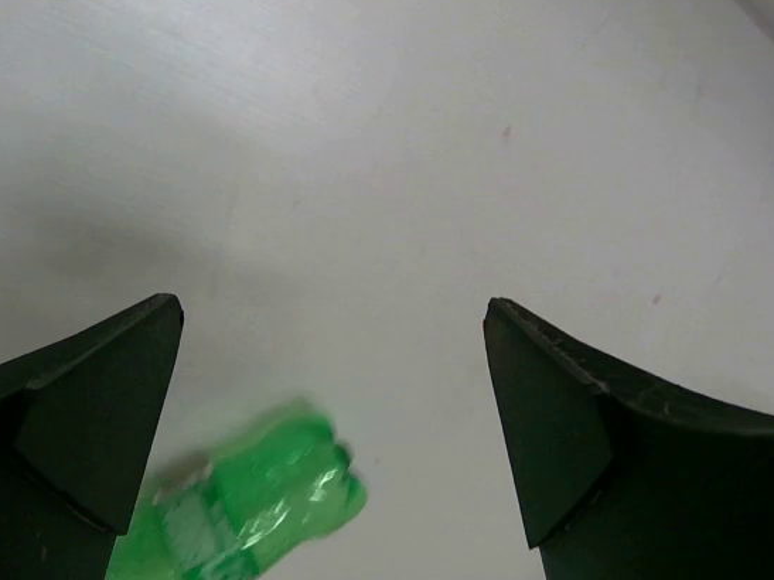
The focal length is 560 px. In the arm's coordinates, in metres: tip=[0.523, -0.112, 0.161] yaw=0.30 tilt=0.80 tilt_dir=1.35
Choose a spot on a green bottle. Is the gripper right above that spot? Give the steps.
Green bottle: pixel (278, 488)
Spot straight below the gripper: (208, 223)
Offset right in the picture: about 0.018 m
Offset up in the picture: about -0.129 m
Picture right, in the arm's axes = (cos(yaw), sin(yaw)) = (cos(0.30), sin(0.30)) = (0.955, 0.296)
Picture up, in the arm's axes = (-sin(yaw), cos(yaw)) = (-0.296, 0.955)
Move = offset right * picture right + offset up * picture up = 0.018 * (0.955, 0.296) + (-0.129) * (-0.296, 0.955) = (0.055, -0.118) m
New position = tip + move = (0.523, -0.112) + (0.055, -0.118) = (0.578, -0.230) m
Length of the move = sqrt(0.055^2 + (-0.118)^2) = 0.130 m
Lined up (within 0.02 m)? 0.130 >= 0.02, so no
